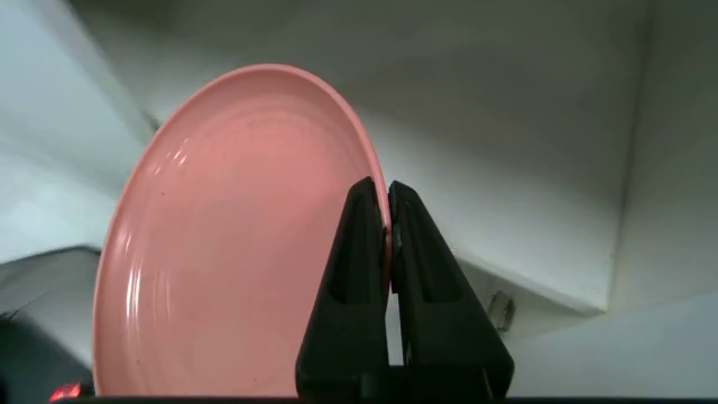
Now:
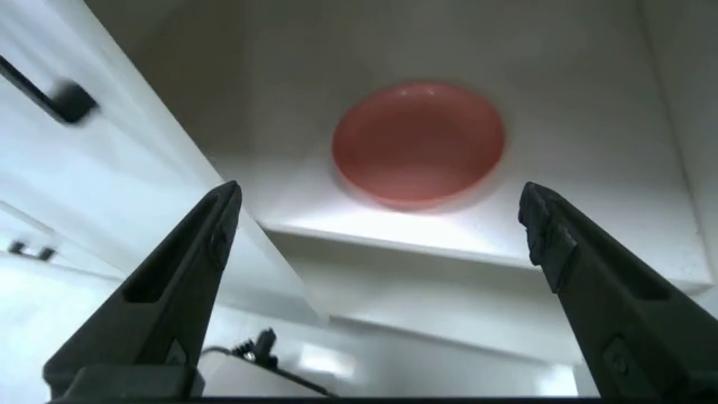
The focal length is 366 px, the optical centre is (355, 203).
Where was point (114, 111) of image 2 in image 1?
out of view
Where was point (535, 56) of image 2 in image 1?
[523, 15]
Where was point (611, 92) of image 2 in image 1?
[587, 80]
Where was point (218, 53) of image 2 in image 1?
out of view
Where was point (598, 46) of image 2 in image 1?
[594, 25]
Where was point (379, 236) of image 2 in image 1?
hidden
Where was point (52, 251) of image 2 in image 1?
out of view
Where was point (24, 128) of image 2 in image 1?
out of view
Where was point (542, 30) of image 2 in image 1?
out of view
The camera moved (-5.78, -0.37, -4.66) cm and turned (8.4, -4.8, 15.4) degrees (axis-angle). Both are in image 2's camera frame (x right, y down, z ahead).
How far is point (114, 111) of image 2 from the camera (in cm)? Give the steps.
Same point in image 1: out of view, so can't triangulate
Depth by eye ≈ 21.5 cm
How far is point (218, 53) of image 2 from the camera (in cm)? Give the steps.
Same point in image 1: out of view, so can't triangulate
Depth by eye ≈ 51.4 cm
